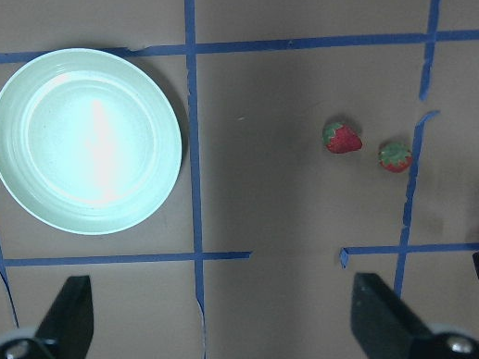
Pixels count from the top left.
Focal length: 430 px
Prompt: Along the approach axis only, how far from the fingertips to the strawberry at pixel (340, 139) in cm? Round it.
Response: 29 cm.

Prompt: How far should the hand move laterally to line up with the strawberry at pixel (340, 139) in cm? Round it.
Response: Right 13 cm.

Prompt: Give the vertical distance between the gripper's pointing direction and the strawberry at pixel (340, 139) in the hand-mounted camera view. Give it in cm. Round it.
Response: Up 2 cm.

